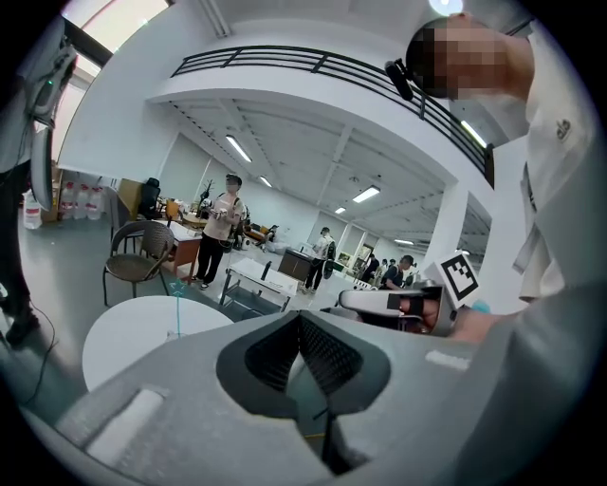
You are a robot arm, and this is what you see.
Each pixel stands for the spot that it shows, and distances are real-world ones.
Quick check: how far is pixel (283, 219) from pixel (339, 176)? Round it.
2.6m

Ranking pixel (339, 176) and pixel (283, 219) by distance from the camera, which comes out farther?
pixel (283, 219)

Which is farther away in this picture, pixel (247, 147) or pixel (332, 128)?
pixel (247, 147)

